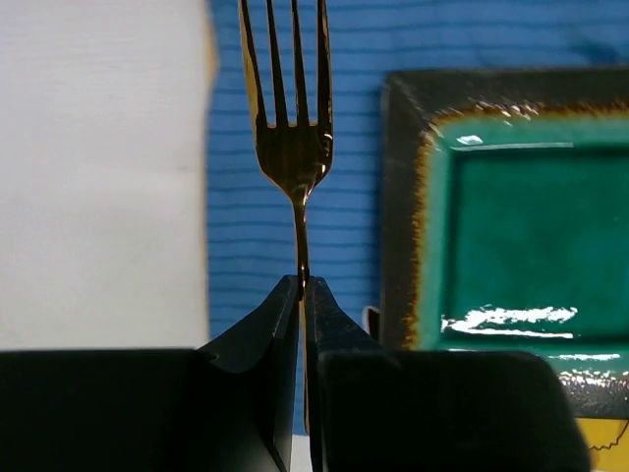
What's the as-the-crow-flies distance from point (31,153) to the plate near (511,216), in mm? 318 mm.
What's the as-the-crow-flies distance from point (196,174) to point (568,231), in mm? 232 mm.
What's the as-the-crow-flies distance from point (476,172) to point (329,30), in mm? 117 mm.
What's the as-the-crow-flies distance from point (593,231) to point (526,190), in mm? 47 mm.
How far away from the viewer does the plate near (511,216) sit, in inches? 8.9 in.
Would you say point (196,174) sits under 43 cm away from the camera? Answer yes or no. Yes.
